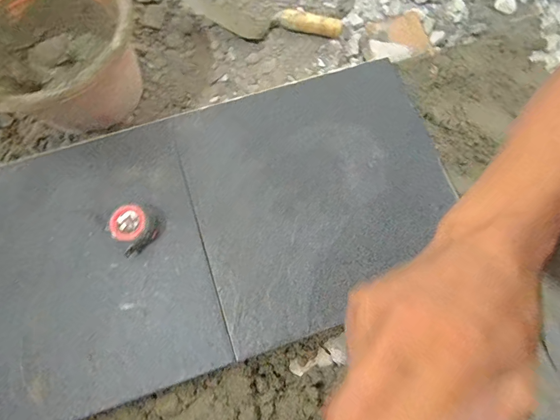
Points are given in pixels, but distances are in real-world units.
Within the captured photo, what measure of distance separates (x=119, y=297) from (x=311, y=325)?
277 mm

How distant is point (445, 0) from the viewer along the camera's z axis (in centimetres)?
80.9

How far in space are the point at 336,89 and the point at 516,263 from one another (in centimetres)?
50.1

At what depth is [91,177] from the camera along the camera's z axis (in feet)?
1.87

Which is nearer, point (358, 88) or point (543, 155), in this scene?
point (543, 155)

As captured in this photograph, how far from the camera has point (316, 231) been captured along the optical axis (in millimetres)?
546

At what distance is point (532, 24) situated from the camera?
28.72 inches

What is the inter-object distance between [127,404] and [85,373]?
0.232 ft

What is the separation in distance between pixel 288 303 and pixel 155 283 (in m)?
0.20

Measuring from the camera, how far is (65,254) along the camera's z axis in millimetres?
536

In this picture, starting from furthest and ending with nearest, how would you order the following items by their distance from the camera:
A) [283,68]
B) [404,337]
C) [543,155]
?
[283,68] > [543,155] > [404,337]

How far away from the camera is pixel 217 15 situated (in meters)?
0.72

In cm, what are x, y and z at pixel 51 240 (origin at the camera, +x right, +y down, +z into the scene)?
(-34.0, 4.5, 54.0)

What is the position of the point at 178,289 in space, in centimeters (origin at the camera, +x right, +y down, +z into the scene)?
(-14.7, 11.4, 52.3)

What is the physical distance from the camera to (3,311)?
0.51 metres

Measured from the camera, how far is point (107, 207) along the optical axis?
0.56 m

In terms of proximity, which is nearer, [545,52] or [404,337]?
[404,337]

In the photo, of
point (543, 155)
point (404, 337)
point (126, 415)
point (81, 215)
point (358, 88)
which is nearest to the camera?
point (404, 337)

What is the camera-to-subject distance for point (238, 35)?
0.70m

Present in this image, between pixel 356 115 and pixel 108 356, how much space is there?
522 millimetres

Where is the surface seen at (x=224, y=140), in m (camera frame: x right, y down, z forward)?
(-0.091, -0.114, 0.589)

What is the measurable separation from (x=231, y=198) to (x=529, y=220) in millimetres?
432

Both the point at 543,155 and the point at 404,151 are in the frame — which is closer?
the point at 543,155
